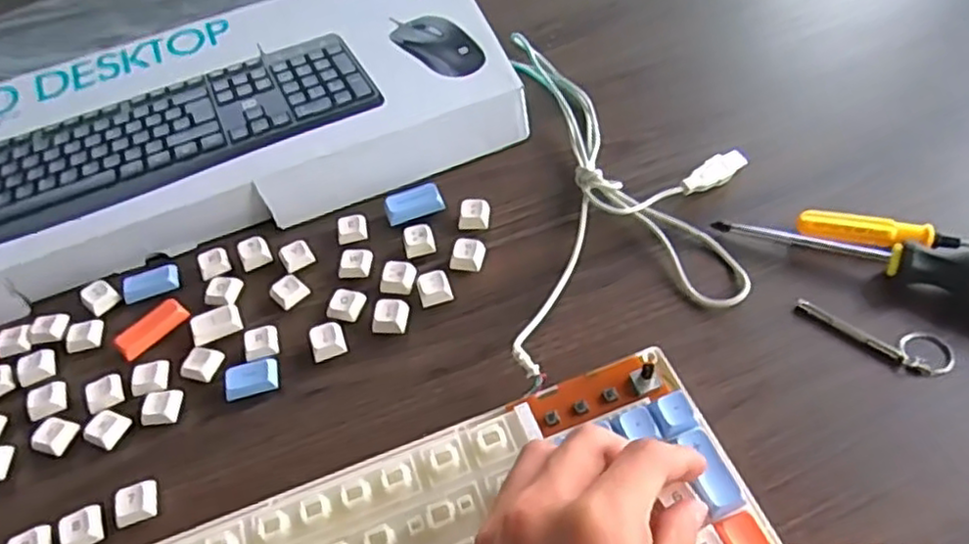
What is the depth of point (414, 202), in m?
0.436
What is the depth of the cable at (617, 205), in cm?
43.4
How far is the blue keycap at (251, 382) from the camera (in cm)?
37.4
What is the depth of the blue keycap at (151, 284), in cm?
42.5
